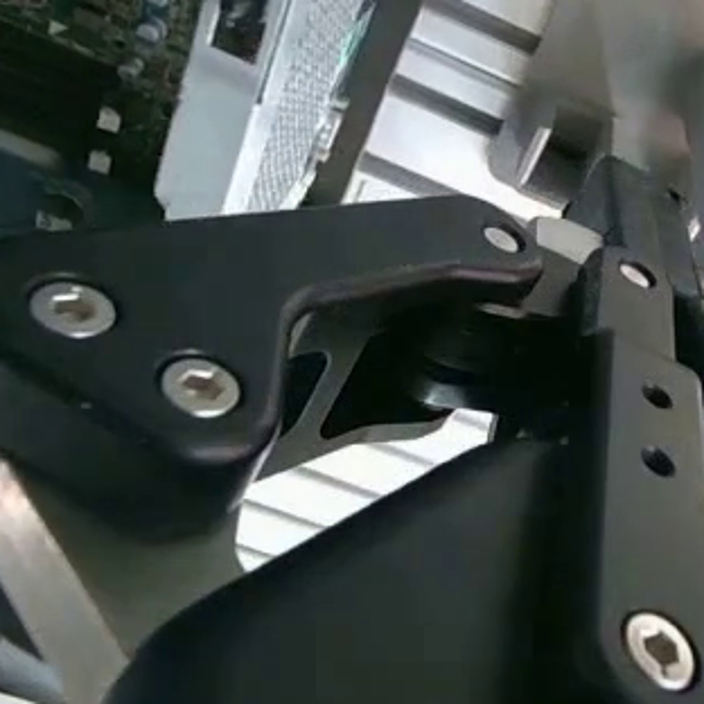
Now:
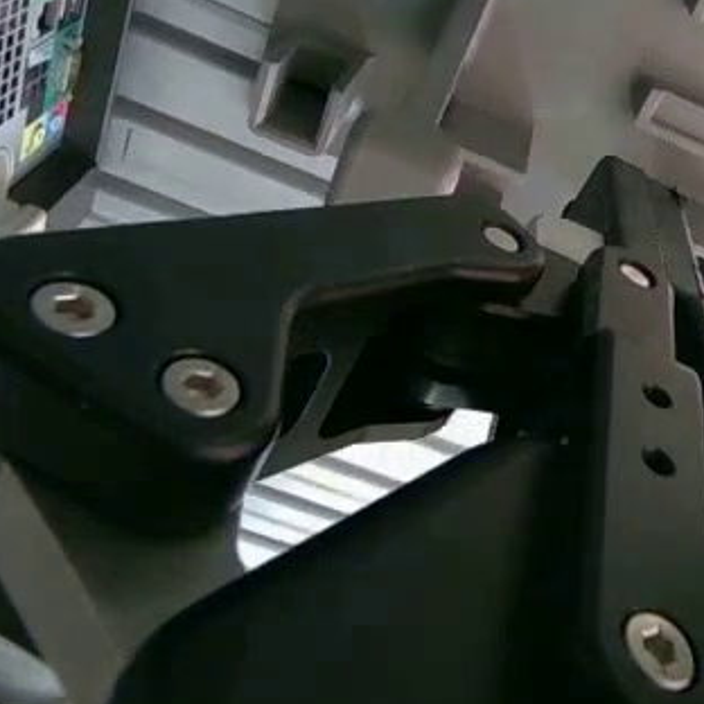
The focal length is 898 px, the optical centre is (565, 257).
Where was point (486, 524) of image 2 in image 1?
on the gripper
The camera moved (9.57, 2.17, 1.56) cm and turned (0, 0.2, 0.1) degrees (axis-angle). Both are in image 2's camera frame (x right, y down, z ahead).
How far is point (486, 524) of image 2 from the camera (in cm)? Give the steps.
Same point in image 1: it moves with the camera, so can't triangulate
Estimated depth ~ 7.8 cm
